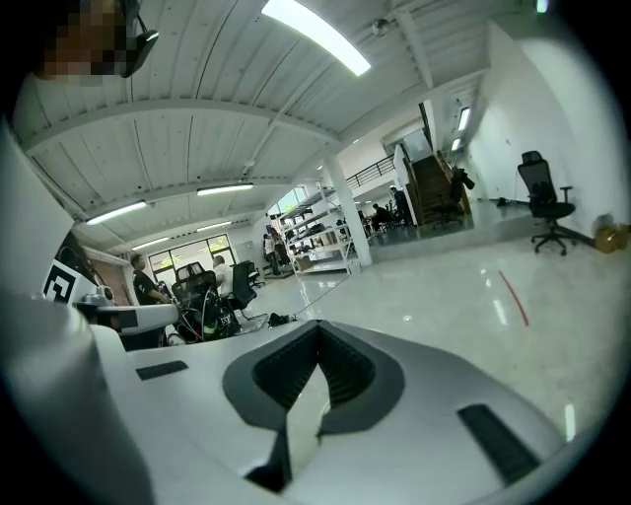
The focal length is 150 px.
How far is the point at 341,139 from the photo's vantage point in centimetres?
263.5

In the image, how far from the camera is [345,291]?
2191 millimetres

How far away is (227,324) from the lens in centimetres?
114.4

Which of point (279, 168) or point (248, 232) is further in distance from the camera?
point (248, 232)

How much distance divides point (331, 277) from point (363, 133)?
2946mm

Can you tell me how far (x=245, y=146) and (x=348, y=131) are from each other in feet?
6.482

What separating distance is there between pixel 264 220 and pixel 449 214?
17.856ft

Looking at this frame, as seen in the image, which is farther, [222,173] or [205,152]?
[222,173]

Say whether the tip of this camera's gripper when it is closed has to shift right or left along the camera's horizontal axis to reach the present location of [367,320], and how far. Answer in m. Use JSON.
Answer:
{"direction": "right", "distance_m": 0.497}

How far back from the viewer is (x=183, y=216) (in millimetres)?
3322

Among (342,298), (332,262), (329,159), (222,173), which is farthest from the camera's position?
(332,262)

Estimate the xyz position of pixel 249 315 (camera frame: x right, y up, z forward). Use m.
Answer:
(-1.233, -1.207, 2.474)

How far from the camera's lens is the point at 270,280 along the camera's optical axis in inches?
201.65

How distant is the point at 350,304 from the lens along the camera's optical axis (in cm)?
176.9

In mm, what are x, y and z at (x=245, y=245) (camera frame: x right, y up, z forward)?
(-2520, 153, 4911)

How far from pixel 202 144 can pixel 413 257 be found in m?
3.915

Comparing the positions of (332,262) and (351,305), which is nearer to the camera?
(351,305)

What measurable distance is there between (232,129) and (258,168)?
1.307m

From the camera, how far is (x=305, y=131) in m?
2.047

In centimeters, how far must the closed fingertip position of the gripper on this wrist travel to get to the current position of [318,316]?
181.1

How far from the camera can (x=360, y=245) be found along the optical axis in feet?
9.976

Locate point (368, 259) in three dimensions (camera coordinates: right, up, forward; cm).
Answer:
(108.0, -22.1, 304.8)

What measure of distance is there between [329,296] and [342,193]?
2075mm

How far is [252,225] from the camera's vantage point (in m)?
5.090

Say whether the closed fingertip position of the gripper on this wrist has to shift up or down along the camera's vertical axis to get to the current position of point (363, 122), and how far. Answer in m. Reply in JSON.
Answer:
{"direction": "up", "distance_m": 2.418}

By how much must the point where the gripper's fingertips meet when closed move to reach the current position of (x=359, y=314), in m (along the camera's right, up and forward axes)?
(0.458, -0.638, 1.381)

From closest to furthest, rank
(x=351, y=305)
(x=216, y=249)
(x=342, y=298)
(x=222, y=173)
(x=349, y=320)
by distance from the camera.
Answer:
(x=349, y=320), (x=351, y=305), (x=342, y=298), (x=222, y=173), (x=216, y=249)
